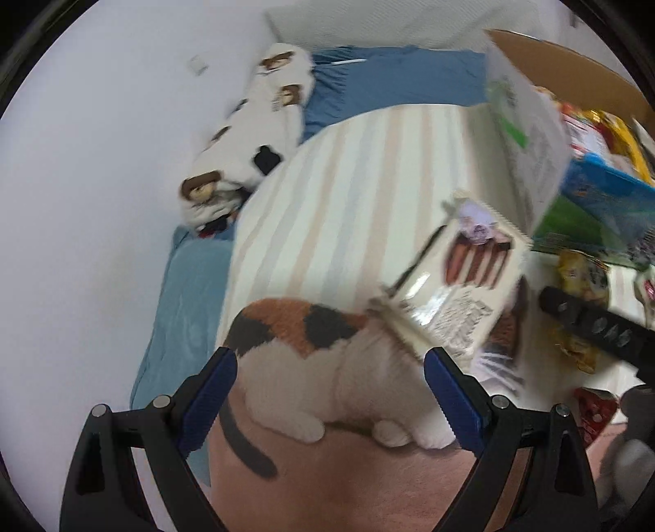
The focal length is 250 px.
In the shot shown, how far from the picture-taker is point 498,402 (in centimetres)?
6.6

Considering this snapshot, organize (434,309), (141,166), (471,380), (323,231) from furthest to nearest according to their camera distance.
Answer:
(141,166) → (323,231) → (434,309) → (471,380)

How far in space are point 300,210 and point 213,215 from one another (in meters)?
0.506

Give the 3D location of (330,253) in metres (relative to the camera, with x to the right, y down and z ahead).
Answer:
(0.003, -0.024, 0.214)

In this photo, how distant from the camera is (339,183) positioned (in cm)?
23.5

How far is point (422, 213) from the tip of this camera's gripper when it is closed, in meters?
0.131

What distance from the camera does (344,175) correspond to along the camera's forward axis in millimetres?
236

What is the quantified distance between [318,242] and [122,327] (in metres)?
0.617

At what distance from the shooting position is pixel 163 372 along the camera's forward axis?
0.529 metres

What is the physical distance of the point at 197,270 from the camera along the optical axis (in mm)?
598

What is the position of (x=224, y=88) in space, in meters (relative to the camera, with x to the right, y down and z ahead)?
(-0.396, -0.744, 0.696)

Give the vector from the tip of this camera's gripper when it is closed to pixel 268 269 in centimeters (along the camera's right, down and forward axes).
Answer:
(-5.7, -4.7, 10.8)

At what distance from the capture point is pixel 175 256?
2.103 ft

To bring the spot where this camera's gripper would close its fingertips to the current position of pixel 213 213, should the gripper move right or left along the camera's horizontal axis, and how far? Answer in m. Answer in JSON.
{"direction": "left", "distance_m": 0.321}

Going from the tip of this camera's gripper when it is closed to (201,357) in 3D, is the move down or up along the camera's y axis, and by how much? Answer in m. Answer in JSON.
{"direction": "down", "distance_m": 0.143}

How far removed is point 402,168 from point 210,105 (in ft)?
2.792

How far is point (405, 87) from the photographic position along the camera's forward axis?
26.37 inches

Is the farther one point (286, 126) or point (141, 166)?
point (286, 126)

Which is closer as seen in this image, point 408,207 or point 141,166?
point 408,207

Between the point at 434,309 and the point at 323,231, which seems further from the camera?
the point at 323,231

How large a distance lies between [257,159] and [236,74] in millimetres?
535

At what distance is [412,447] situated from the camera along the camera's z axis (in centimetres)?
13.5

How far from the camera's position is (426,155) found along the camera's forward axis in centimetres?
20.1

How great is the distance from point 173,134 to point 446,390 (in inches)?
34.19

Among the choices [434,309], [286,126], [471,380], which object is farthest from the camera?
[286,126]

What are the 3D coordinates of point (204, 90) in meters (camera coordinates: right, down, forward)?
(-0.437, -0.679, 0.617)

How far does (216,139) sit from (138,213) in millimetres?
382
